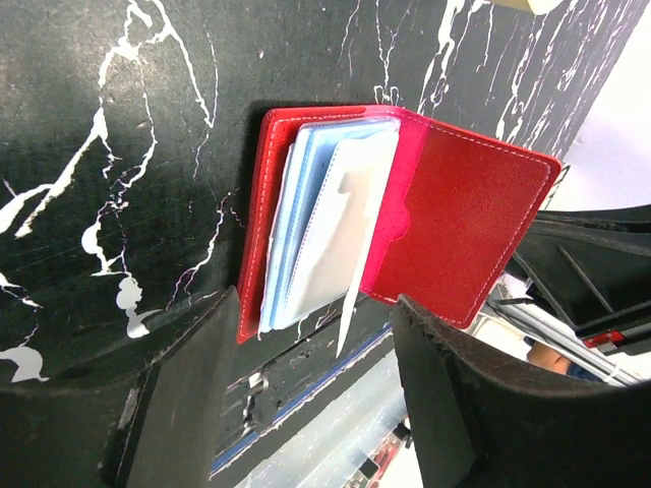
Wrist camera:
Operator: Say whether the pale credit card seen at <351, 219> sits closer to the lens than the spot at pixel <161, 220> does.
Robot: no
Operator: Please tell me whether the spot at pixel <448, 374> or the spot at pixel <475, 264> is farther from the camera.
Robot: the spot at pixel <475, 264>
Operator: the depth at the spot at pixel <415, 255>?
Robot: approximately 8.3 inches
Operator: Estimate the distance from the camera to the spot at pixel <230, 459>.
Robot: approximately 10.1 inches
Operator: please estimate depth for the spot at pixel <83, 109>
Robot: approximately 3.6 inches
